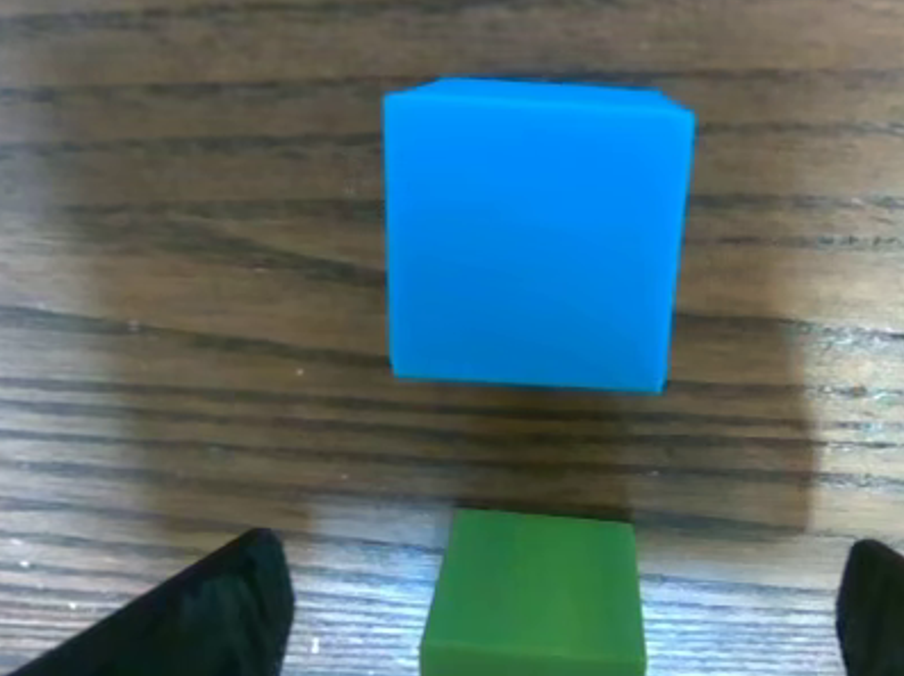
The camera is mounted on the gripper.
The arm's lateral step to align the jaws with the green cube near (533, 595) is 3 mm left.
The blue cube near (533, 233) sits 64 mm from the camera.
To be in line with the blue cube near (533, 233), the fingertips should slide 2 mm left.
